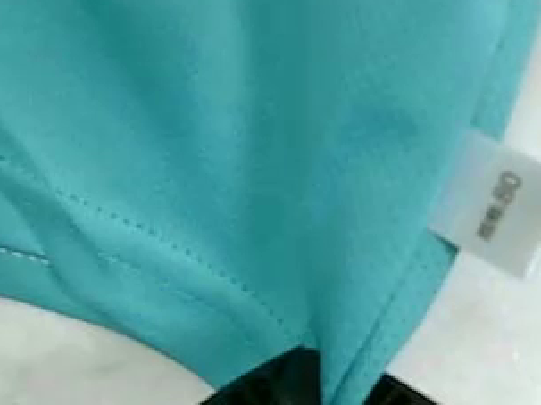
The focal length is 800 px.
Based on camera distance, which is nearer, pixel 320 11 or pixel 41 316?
pixel 320 11

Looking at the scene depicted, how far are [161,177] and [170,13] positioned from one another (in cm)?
2.9

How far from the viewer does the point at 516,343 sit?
152mm

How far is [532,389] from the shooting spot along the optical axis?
0.155 metres

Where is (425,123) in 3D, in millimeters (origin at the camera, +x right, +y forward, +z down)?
(24, 127, -12)

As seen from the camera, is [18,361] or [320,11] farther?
[18,361]

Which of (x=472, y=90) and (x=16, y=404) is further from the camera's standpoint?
(x=16, y=404)

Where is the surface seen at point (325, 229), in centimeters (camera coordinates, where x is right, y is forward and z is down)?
(0.9, 13.5, 0.4)

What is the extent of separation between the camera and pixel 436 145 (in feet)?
0.417

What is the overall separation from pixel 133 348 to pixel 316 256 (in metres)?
0.048

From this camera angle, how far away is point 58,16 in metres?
0.144

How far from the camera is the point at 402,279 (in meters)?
0.131

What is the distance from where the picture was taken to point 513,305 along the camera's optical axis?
0.150 m

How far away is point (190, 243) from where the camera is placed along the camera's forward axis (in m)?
0.150

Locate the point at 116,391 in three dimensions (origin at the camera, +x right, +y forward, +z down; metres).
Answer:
(-0.031, 0.167, 0.039)

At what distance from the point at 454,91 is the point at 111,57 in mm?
59

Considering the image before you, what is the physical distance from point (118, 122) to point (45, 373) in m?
0.056

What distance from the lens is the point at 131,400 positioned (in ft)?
0.550

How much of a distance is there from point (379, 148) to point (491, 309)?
0.044 m

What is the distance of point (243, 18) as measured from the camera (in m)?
0.137
